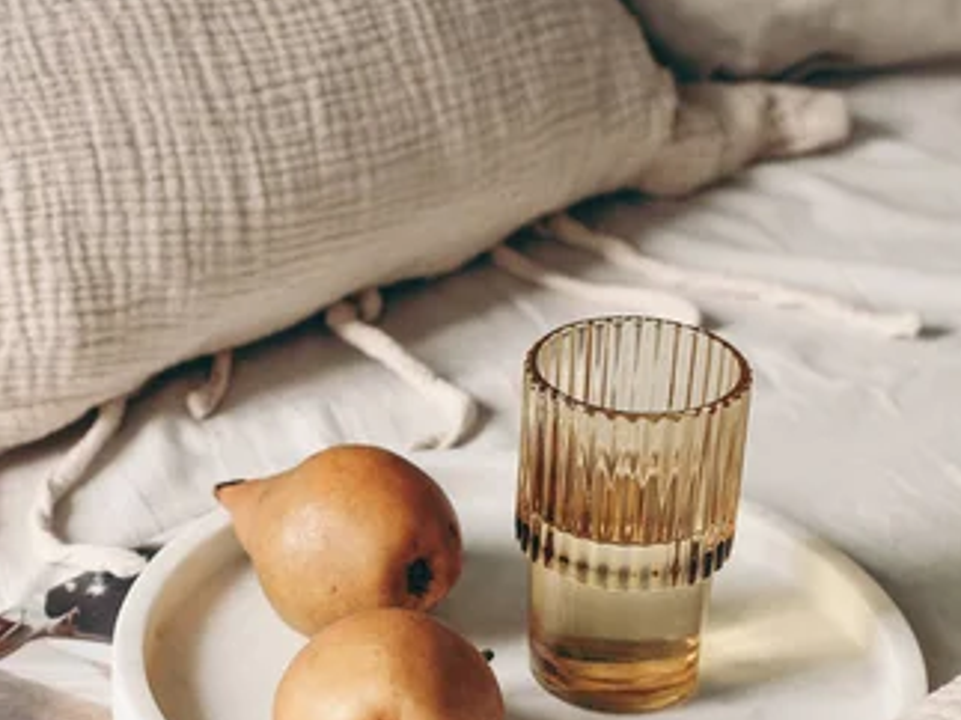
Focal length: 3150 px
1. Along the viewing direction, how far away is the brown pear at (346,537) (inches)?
42.6 in
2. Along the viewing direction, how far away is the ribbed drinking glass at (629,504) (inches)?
41.6 in
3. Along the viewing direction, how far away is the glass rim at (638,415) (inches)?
40.6 in
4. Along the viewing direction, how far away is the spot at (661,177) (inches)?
58.2 in
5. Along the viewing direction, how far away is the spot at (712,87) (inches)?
59.8 in
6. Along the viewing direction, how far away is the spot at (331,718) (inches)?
39.5 in
